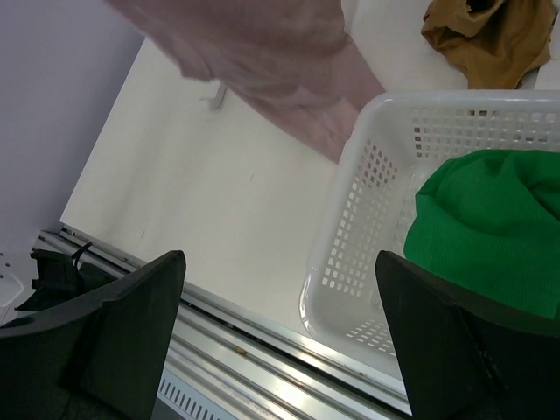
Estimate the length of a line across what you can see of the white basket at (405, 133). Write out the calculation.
Real span ~ 27.6 cm
Edge pixels: (315, 338), (489, 91)
Span in the image = sqrt((489 - 315)**2 + (338 - 91)**2) = 302 px
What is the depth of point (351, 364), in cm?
39.7
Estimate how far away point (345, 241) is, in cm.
35.9
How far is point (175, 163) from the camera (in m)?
0.64
